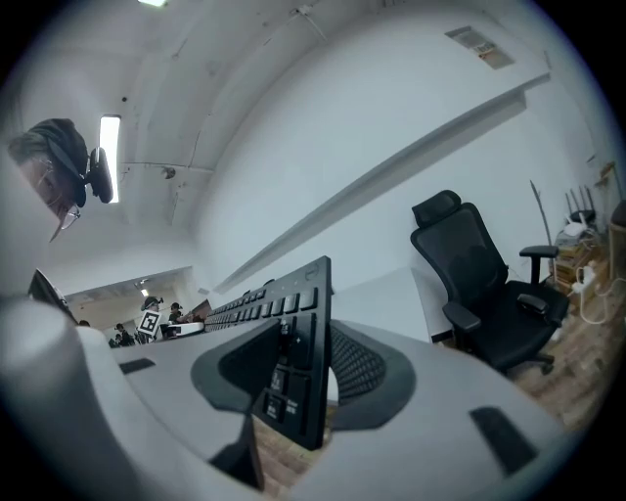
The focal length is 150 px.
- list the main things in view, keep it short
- keyboard, gripper, office chair, person in a cap, ceiling light, router with antennas
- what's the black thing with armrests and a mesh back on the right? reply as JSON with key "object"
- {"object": "office chair"}
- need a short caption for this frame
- Fisheye wrist view of a gripper in an office
- Using depth, how far is the keyboard seen at (x=298, y=294) from pixel (x=207, y=179) in millimetres? No need to be exact.
- roughly 1389 mm
- Where along the depth axis is the keyboard seen at (x=298, y=294), counting from the camera in millimetres? No need to be exact.
- roughly 118 mm
